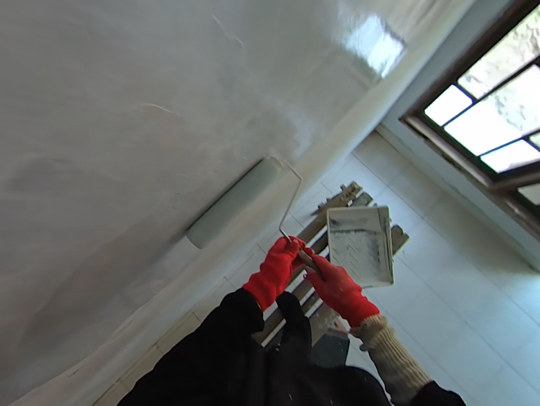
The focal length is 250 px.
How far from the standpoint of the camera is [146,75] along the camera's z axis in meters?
0.180

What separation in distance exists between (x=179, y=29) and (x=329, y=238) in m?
0.992

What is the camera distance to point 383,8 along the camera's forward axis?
42.05 inches

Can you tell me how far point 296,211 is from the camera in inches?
94.05

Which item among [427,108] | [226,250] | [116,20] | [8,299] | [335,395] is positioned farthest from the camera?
[427,108]

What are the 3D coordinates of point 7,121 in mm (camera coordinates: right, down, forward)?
(-144, -45, 136)

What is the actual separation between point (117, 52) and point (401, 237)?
4.066ft

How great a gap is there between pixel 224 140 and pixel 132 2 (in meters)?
0.206

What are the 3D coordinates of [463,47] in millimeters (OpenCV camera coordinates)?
(963, -773, 1234)

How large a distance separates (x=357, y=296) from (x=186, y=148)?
0.389m

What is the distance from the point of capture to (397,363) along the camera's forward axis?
1.265 ft

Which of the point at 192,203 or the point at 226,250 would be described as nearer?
the point at 192,203

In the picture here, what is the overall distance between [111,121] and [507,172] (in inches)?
90.88

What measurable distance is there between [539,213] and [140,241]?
255.2 centimetres

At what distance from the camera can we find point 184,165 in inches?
12.24

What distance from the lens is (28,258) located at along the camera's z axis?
9.09 inches

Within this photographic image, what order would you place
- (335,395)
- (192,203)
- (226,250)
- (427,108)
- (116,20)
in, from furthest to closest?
(427,108), (226,250), (192,203), (335,395), (116,20)

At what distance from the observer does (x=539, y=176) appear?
1.506 meters

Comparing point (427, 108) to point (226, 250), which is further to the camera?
point (427, 108)

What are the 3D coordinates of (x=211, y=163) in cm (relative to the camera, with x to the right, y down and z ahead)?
(-8.5, -5.7, 36.1)

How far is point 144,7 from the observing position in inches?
5.76

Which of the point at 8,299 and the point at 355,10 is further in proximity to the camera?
the point at 355,10

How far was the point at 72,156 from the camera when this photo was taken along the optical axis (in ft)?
0.599
